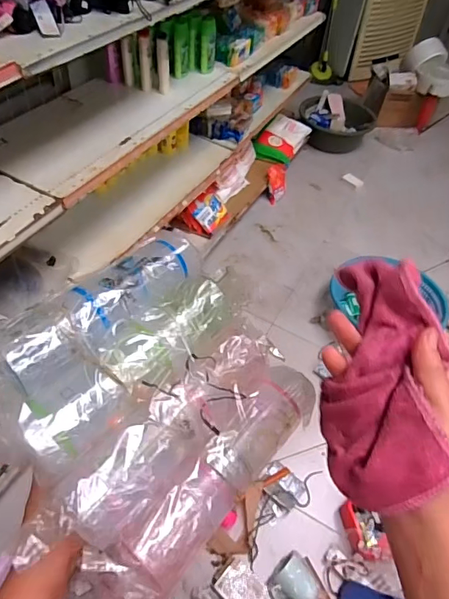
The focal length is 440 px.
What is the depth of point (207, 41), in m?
1.47
